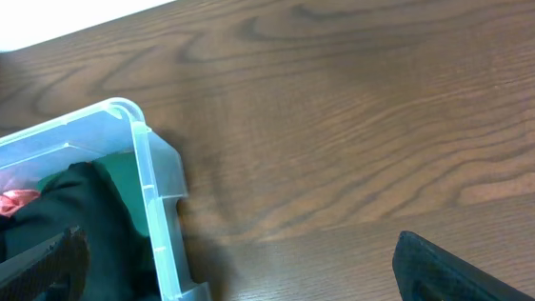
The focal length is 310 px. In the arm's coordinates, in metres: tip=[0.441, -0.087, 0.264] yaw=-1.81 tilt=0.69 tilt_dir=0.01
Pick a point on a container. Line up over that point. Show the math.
Container: pixel (103, 130)
Where the gripper would land: (288, 228)
Error right in the image: about -0.183 m
Error up in the image: about 0.097 m
Image right, in the arm's axes = (cos(yaw), sin(yaw)) = (cos(-1.81), sin(-1.81)) = (-0.237, -0.972)
Image up, in the arm's axes = (-sin(yaw), cos(yaw)) = (0.972, -0.237)
Move = error right * image right + error up * image up = -0.183 * (-0.237, -0.972) + 0.097 * (0.972, -0.237) = (0.138, 0.155) m
Goal = tip + move = (0.441, -0.087) + (0.138, 0.155) = (0.579, 0.068) m
Distance to move = sqrt(0.138^2 + 0.155^2) = 0.208 m
Lined up before moving (within 0.02 m)? 0.208 >= 0.02, so no
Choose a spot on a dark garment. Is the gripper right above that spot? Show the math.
Dark garment: pixel (79, 203)
Where the gripper would land: (288, 228)
Error right in the image: about -0.214 m
Error up in the image: about 0.023 m
Image right, in the arm's axes = (cos(yaw), sin(yaw)) = (cos(-1.81), sin(-1.81)) = (-0.237, -0.972)
Image up, in the arm's axes = (-sin(yaw), cos(yaw)) = (0.972, -0.237)
Move = error right * image right + error up * image up = -0.214 * (-0.237, -0.972) + 0.023 * (0.972, -0.237) = (0.073, 0.203) m
Goal = tip + move = (0.441, -0.087) + (0.073, 0.203) = (0.514, 0.116) m
Distance to move = sqrt(0.073^2 + 0.203^2) = 0.216 m
Lined up (within 0.02 m)? 0.216 >= 0.02, so no
